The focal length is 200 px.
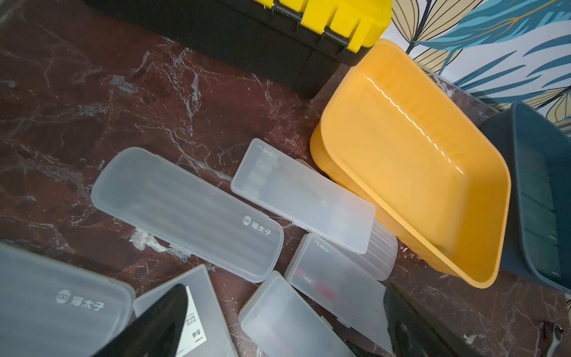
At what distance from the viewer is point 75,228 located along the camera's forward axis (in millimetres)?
211

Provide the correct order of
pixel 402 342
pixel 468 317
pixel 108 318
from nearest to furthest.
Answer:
1. pixel 402 342
2. pixel 108 318
3. pixel 468 317

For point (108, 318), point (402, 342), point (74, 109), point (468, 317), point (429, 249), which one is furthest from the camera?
point (468, 317)

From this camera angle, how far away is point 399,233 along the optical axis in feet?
1.030

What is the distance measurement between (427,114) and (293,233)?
13.79 inches

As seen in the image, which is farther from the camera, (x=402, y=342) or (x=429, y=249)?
(x=429, y=249)

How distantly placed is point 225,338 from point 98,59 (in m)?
0.348

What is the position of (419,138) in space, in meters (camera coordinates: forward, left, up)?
(0.411, -0.277, 0.076)

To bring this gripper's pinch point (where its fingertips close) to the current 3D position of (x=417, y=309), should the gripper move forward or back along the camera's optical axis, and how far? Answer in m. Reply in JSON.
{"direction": "back", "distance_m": 0.021}

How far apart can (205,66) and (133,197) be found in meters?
0.196

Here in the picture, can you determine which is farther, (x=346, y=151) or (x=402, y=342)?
(x=346, y=151)

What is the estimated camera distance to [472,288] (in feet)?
1.256

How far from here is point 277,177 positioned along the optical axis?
254 millimetres

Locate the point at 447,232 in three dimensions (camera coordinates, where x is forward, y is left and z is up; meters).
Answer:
(0.383, -0.312, -0.099)

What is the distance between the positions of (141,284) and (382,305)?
31.5 centimetres

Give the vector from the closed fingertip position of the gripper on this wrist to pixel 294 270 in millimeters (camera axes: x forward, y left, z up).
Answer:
(158, -12, -60)

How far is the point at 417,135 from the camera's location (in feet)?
1.349

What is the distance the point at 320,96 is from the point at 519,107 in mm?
470

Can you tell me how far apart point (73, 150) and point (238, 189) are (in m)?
0.187

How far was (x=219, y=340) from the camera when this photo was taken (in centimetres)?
21.1

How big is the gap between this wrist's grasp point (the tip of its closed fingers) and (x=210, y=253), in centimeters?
16.5

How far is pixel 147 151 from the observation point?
233 millimetres

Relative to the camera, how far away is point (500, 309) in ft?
1.294

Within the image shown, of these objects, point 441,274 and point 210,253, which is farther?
point 441,274

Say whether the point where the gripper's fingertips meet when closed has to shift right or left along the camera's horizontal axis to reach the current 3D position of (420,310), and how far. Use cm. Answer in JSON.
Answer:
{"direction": "right", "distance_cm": 5.0}

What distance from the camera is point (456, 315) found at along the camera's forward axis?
1.168 ft

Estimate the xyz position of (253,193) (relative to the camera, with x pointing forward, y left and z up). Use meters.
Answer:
(0.239, 0.037, -0.017)
